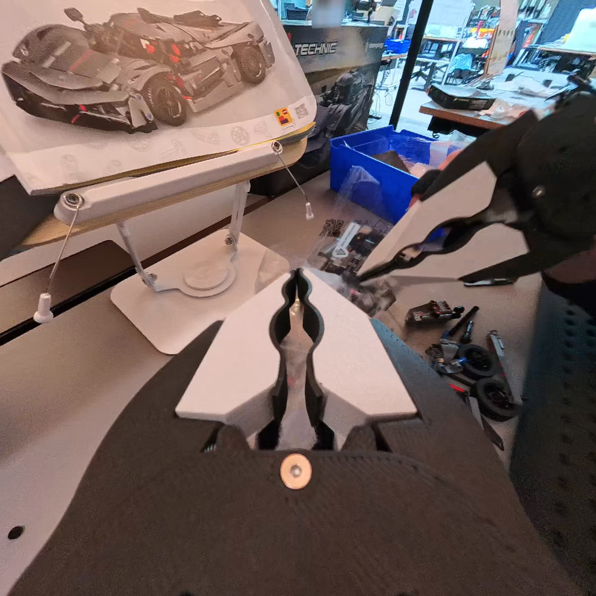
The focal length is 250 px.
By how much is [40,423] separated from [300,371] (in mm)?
259

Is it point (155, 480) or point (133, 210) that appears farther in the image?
point (133, 210)

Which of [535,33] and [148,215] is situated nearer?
[148,215]

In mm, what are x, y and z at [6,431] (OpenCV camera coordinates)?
(-277, 126, 237)

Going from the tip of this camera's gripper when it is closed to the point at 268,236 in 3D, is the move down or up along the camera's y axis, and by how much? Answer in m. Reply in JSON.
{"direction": "up", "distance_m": 0.098}

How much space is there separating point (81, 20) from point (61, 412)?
333 millimetres

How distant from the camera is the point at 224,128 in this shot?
0.244 metres

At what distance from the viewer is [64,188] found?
0.176m

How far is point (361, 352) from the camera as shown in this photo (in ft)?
0.265

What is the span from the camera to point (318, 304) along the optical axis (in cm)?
10.4

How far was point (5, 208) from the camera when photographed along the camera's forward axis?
0.172 meters

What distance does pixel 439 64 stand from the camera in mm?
4467

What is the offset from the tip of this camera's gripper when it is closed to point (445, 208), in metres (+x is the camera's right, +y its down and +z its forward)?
(0.094, -0.042, 0.008)

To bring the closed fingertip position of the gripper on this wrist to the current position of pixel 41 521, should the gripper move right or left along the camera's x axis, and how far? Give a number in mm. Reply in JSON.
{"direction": "left", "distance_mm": 203}

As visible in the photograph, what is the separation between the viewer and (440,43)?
427.1 centimetres

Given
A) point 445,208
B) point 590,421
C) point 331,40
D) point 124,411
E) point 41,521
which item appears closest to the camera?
point 124,411

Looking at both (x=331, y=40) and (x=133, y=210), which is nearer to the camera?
(x=133, y=210)

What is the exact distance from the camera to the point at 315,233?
1.548 ft

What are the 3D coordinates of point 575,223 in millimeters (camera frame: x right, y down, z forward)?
(159, -42, 143)

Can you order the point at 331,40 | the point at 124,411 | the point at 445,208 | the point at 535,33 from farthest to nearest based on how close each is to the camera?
the point at 535,33 > the point at 331,40 > the point at 445,208 > the point at 124,411

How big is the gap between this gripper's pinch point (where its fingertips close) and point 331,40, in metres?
0.550

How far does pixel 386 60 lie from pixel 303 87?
3620 millimetres

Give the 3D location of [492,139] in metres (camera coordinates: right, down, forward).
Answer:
(0.115, -0.093, 0.147)

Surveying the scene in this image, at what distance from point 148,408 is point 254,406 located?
0.027 meters

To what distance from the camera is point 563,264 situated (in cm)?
25.0

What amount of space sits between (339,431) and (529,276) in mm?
512

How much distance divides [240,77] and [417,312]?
33.3 centimetres
